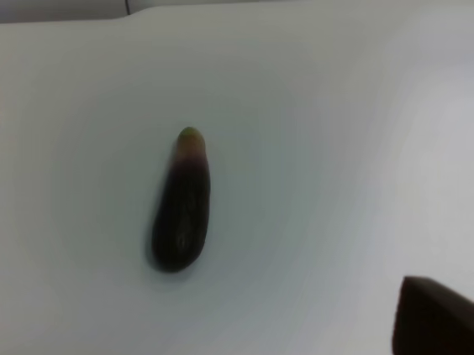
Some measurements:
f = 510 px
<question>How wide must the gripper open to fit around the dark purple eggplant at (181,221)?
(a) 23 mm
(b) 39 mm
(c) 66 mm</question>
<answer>b</answer>
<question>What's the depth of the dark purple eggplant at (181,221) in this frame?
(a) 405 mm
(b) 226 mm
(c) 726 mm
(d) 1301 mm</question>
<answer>a</answer>
